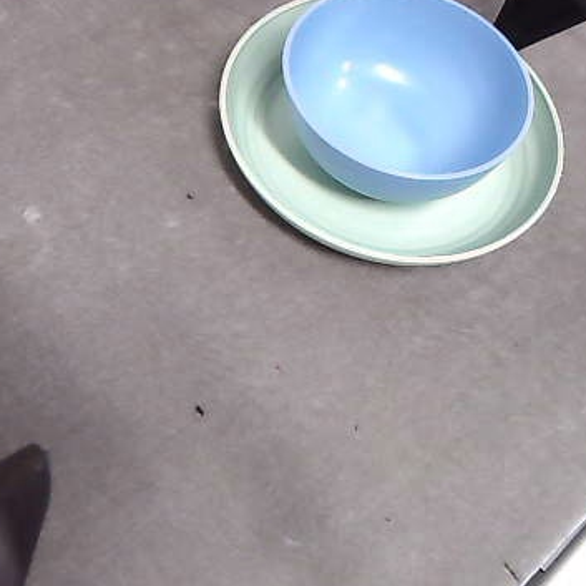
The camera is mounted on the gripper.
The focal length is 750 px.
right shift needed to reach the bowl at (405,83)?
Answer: yes
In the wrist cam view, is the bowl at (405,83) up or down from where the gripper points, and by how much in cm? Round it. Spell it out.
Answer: up by two centimetres
